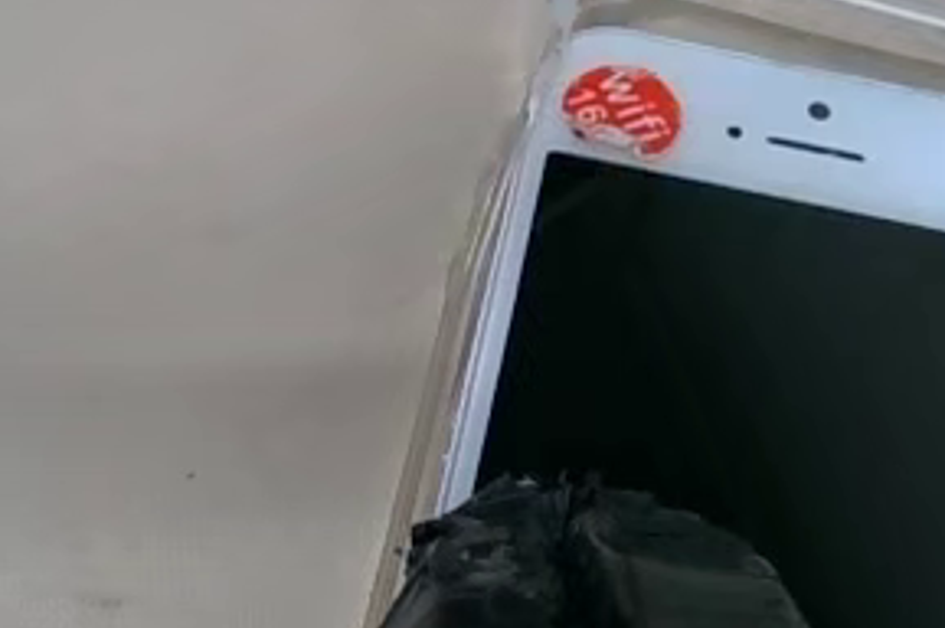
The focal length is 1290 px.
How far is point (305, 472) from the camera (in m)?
0.115
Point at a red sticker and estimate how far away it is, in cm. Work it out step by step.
Location: (619, 103)
Endpoints: (566, 87), (681, 124)
Span in the image = √((681 − 566)² + (124 − 87)²) = 121 px
Real span ≈ 1.1 cm
Depth = focal length × real span ÷ span in the image = 1290 × 1.1 ÷ 121 = 11.7 cm
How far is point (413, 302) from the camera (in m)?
0.121
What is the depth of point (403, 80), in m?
0.127
